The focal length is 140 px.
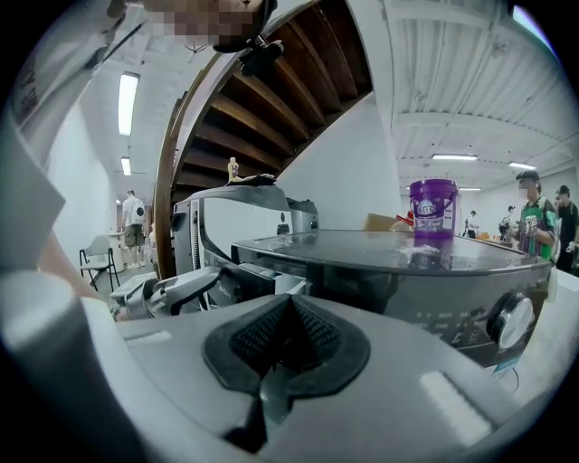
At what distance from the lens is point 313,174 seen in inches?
64.96

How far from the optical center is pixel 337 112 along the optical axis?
1.35m

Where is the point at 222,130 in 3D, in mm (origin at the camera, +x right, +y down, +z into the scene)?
(-648, -902, 1032)

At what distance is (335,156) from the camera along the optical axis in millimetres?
1491

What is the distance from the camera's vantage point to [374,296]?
123 millimetres

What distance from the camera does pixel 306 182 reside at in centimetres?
170.7

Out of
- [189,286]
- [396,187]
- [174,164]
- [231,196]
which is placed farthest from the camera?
[396,187]

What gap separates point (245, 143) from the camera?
4.193 feet

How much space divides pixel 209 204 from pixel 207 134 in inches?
34.78

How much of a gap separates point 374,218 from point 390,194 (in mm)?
490

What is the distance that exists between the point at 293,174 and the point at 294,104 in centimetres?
85.5

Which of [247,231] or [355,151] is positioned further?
[355,151]

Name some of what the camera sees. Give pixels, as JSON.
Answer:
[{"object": "round knob", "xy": [511, 321]}, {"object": "purple bucket", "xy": [435, 208]}, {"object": "drawer", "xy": [261, 271]}]

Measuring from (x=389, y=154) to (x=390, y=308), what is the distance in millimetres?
1713

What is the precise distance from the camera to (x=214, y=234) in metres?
0.54

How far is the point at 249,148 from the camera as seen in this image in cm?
133.1

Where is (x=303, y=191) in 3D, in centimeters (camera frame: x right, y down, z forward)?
(15.3, -47.2, 173.6)
